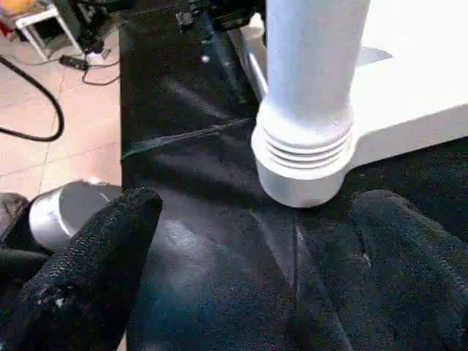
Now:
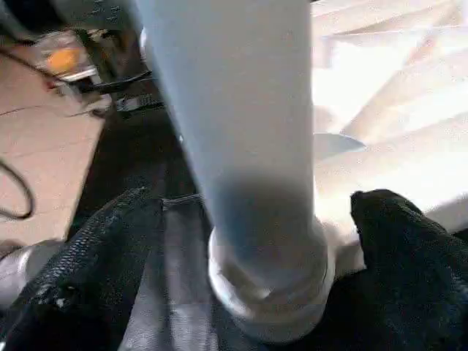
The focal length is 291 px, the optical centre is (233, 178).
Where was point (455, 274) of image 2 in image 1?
on the gripper
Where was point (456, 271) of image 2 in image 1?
on the gripper
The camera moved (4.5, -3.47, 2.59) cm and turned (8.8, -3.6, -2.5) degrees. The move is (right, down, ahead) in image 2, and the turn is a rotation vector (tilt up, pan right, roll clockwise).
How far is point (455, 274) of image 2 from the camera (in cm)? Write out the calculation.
Same point in image 1: it moves with the camera, so can't triangulate
Depth ≈ 6.2 cm
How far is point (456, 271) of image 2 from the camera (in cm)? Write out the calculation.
Same point in image 1: it moves with the camera, so can't triangulate
Depth ≈ 6.2 cm
